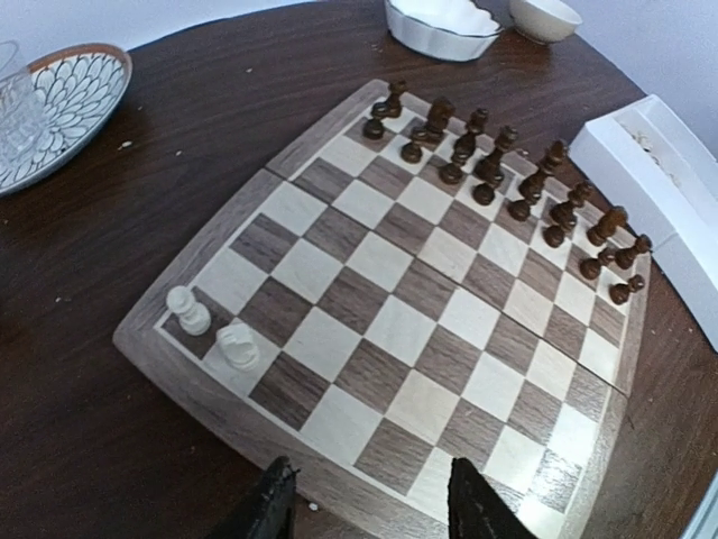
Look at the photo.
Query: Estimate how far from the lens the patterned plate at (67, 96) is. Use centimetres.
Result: 26.6
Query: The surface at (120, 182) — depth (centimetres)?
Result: 24.3
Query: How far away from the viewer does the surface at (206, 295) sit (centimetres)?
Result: 19.2
